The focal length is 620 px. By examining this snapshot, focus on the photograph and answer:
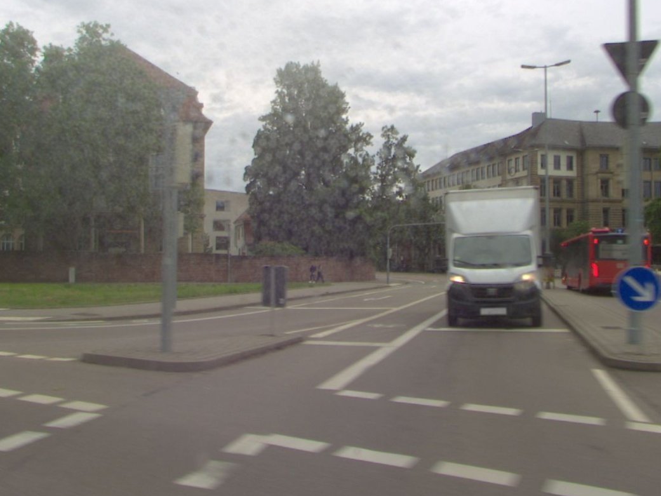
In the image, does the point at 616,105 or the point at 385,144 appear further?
the point at 385,144

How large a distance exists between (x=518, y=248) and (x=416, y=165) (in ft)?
163

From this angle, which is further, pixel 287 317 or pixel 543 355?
pixel 287 317

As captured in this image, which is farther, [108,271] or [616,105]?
[108,271]

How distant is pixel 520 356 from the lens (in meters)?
9.56

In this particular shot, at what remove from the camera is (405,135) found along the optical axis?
64.1 metres

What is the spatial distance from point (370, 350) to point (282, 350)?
4.75ft

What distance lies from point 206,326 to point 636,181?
389 inches

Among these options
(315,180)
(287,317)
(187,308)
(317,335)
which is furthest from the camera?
(315,180)

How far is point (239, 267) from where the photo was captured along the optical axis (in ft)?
169

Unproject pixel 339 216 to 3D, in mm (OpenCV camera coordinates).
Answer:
(754, -2916, 59616)

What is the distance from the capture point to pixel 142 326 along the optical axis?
49.6 ft

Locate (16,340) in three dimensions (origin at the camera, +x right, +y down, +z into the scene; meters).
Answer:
(-5.83, 1.65, 11.25)

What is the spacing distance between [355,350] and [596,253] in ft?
73.6

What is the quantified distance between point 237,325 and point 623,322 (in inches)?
342

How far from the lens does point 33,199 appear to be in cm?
4177

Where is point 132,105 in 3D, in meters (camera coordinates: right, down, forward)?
(-14.63, -10.12, 44.92)

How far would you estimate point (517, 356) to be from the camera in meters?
9.54

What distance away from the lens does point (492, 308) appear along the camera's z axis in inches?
529

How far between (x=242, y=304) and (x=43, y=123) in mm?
32332

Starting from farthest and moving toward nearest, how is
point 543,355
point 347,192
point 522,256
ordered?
point 347,192
point 522,256
point 543,355

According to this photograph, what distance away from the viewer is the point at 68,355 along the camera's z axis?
30.5 feet

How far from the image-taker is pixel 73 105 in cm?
4075
